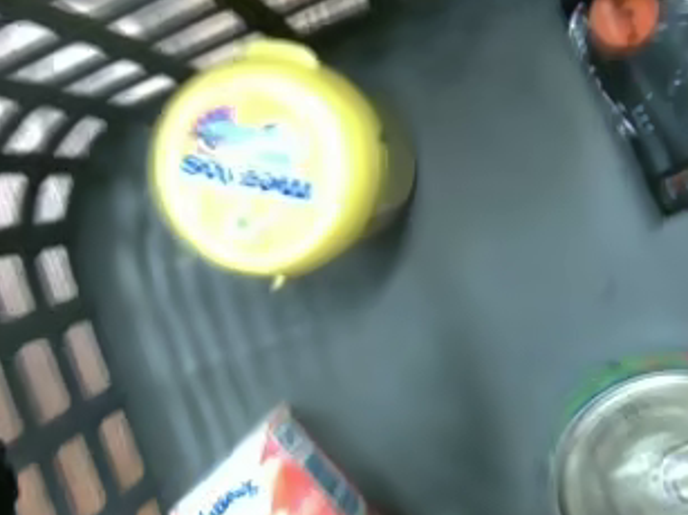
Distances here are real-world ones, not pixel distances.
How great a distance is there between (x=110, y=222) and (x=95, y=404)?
2.64 inches

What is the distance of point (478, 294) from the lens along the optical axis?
0.846ft

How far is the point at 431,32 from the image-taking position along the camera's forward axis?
0.246 metres

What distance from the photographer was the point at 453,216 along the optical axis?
25.6cm

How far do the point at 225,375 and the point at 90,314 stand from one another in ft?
0.178

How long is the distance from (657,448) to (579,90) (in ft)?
0.384

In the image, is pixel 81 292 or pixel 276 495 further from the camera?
pixel 81 292

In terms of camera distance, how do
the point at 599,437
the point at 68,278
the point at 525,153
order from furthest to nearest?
the point at 68,278, the point at 525,153, the point at 599,437

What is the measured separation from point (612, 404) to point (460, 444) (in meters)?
0.065

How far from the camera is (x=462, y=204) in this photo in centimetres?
25.4

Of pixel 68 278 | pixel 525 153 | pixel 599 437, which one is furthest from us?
pixel 68 278

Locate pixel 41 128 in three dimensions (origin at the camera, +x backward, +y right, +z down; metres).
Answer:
(-0.235, -0.097, -0.042)

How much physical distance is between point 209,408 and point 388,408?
7.0cm

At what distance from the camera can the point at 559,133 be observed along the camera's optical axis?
242 millimetres

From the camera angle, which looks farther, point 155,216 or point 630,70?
point 155,216

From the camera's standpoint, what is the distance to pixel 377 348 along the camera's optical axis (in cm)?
26.9

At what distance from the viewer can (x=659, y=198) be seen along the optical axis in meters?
0.227

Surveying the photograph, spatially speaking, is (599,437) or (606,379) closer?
(599,437)

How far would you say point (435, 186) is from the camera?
255 mm

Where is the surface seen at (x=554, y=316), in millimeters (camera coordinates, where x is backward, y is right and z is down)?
(-253, 74, 21)

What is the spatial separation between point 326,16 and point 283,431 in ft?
0.471

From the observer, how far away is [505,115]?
246 mm

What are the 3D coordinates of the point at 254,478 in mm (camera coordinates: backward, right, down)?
(-253, -30, 75)
